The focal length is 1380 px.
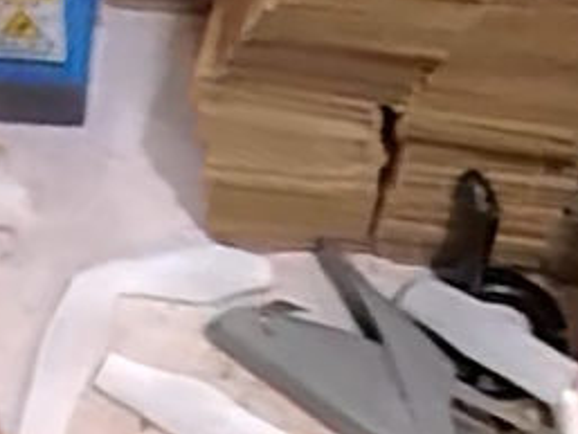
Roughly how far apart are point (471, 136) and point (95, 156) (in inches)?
7.96

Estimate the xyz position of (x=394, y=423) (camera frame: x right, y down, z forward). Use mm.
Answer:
(45, 88, 593)

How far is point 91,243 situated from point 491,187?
189mm

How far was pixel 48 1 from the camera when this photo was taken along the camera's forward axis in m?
0.64

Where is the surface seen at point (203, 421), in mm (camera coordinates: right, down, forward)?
(-37, 90, 603)

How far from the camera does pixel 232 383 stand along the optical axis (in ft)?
2.05

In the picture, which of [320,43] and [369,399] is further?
[369,399]

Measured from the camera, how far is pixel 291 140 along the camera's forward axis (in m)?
0.60

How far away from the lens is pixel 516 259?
66.1cm

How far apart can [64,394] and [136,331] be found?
47 mm

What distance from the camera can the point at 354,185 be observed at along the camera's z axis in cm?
63.6

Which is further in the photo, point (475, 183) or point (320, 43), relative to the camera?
point (475, 183)

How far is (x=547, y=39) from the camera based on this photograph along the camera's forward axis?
21.46 inches

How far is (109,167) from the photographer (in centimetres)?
69.3

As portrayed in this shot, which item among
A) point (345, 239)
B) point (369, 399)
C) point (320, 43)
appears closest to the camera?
point (320, 43)

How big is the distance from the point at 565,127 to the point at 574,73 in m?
0.03

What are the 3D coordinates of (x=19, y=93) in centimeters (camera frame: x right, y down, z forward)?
(-13.6, -6.2, 69.1)

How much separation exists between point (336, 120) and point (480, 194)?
7.6 cm

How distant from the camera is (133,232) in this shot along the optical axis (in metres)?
0.66

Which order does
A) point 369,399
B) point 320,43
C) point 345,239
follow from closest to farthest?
1. point 320,43
2. point 369,399
3. point 345,239

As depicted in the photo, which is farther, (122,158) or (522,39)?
(122,158)

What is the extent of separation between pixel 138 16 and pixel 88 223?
14.0 centimetres

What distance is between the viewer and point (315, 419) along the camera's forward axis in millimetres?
618
